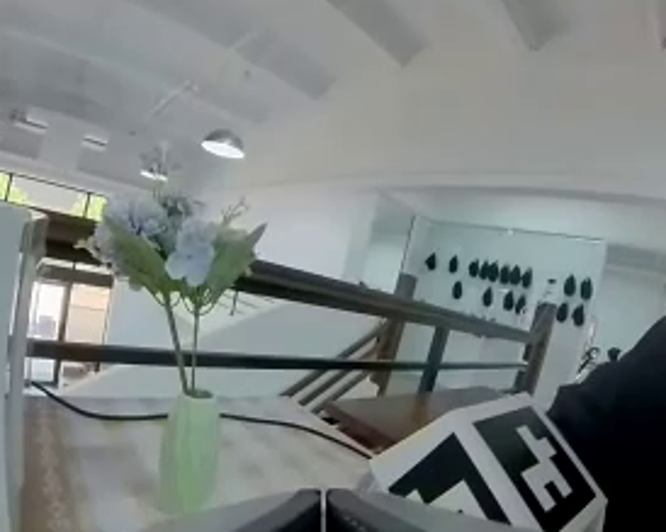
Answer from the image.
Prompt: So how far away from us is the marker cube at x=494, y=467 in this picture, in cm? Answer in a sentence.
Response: The marker cube at x=494, y=467 is at a depth of 11.3 cm.

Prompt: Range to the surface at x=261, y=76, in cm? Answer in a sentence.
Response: In camera coordinates, the surface at x=261, y=76 has a depth of 425.3 cm.

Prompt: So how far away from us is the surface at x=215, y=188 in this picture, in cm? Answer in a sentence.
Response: From where the picture was taken, the surface at x=215, y=188 is about 588.3 cm away.

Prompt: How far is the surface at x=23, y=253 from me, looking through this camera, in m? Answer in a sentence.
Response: The surface at x=23, y=253 lies at roughly 0.148 m from the camera.

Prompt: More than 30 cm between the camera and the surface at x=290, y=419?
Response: Yes.

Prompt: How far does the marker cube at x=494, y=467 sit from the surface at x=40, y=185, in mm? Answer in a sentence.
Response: The real-world distance between the surface at x=40, y=185 and the marker cube at x=494, y=467 is approximately 6717 mm.

